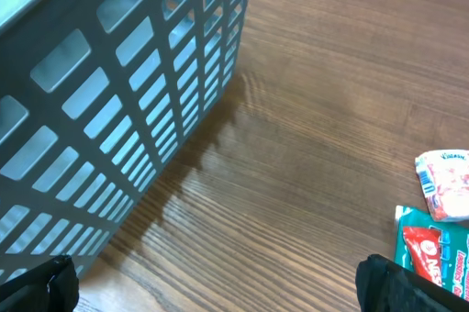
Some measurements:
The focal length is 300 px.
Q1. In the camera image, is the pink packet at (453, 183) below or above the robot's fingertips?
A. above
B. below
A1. A.

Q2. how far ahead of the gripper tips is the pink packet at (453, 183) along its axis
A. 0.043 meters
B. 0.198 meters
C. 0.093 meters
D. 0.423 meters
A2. B.

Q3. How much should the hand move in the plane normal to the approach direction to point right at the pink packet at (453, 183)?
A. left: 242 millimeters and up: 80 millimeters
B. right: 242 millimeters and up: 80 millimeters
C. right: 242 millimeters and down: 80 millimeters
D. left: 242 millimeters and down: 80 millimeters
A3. C.

